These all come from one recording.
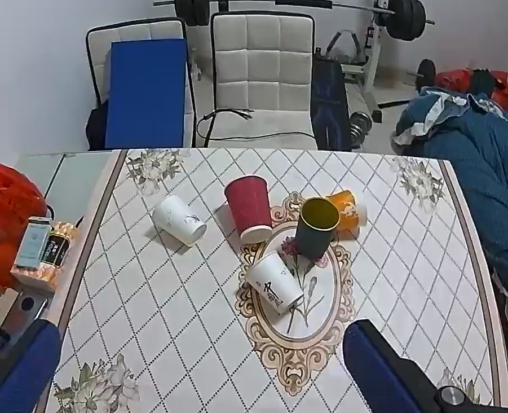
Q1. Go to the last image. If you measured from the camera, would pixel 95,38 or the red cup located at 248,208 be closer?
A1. the red cup located at 248,208

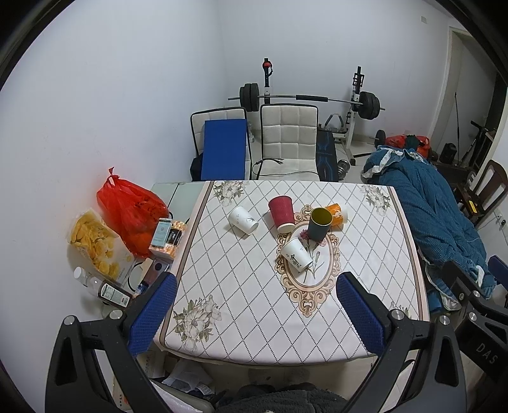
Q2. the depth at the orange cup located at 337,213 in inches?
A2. about 24.0 in

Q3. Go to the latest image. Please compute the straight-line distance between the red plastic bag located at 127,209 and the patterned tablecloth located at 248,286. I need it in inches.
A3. about 18.7 in

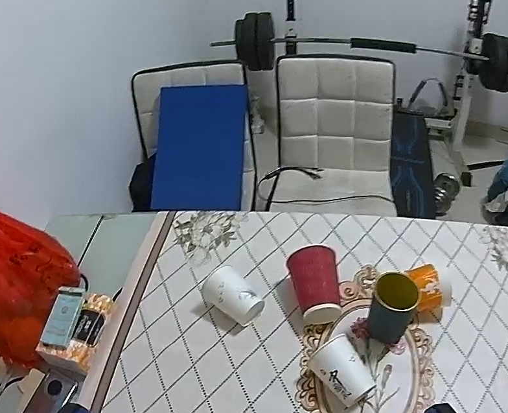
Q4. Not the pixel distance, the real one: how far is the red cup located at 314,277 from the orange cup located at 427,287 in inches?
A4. about 7.1 in

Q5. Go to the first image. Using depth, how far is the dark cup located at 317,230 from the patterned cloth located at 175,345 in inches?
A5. about 11.8 in

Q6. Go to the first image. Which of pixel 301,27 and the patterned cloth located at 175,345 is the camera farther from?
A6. pixel 301,27

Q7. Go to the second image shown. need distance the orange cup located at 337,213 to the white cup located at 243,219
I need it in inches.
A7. about 12.4 in

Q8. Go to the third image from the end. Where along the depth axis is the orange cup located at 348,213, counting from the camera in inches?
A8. about 24.9 in

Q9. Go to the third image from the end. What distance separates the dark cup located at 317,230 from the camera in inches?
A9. about 22.0 in

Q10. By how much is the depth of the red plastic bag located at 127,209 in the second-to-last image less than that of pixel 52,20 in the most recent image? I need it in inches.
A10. 10.7 in

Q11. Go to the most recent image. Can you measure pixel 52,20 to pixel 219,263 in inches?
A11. about 29.3 in

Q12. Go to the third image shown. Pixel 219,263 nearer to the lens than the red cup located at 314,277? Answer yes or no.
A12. no

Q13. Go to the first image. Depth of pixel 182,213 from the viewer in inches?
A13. about 24.5 in

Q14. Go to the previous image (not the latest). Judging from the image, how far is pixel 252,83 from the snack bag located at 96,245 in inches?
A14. about 77.1 in

